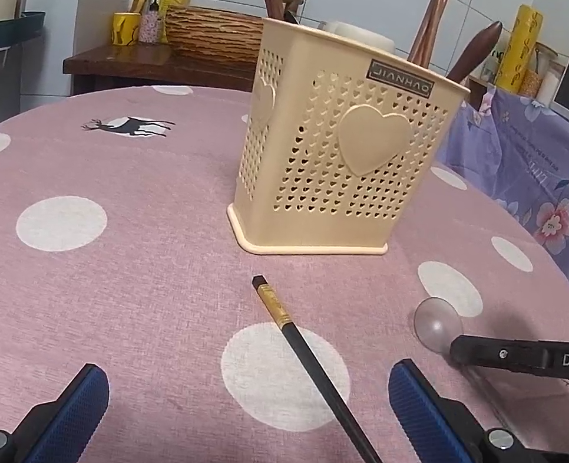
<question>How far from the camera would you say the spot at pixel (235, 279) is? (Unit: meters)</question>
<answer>Roughly 0.230 meters</answer>
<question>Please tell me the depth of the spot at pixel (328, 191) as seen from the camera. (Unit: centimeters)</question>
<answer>Roughly 25.1 centimeters</answer>
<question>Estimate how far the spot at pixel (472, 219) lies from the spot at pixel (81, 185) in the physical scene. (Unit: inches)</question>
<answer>Roughly 18.3 inches</answer>
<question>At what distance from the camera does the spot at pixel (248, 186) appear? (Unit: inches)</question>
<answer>Roughly 9.9 inches</answer>
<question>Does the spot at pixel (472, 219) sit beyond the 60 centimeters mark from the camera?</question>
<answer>No</answer>
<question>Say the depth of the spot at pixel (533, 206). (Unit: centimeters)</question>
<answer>Roughly 83.3 centimeters</answer>
